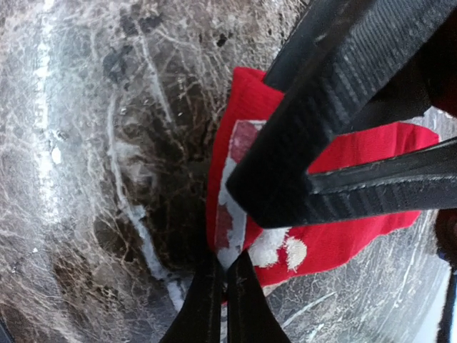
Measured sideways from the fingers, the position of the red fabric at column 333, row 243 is 5.6 cm to the right.
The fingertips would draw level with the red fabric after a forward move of 2.4 cm.
